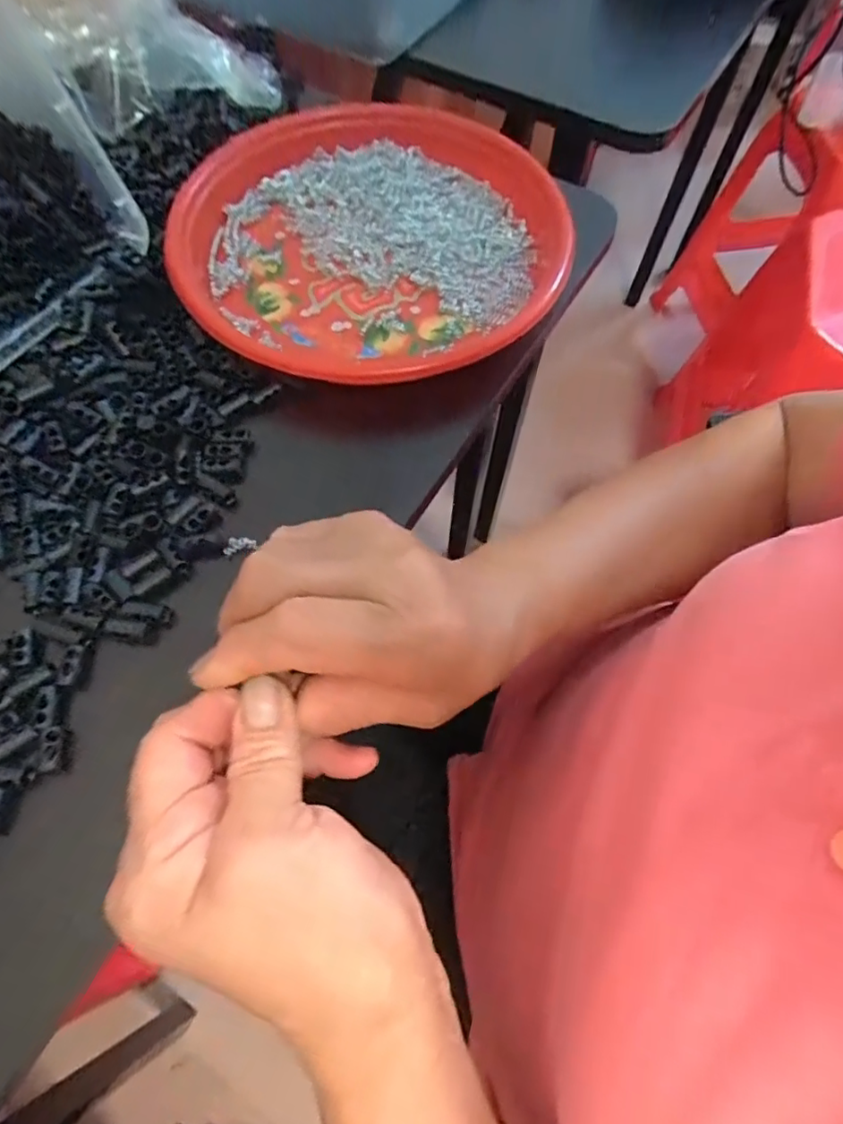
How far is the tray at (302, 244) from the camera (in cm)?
35.3
